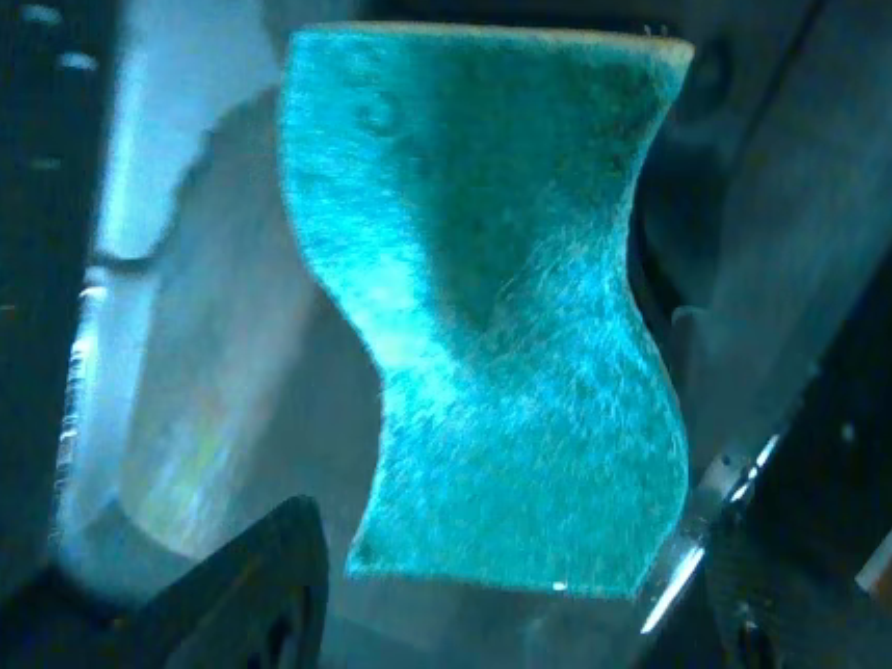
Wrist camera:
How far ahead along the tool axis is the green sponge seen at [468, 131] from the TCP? 4.3 centimetres.
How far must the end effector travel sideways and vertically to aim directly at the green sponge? Left by 0.8 centimetres, up by 4.7 centimetres.
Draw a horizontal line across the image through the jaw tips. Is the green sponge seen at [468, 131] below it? No.
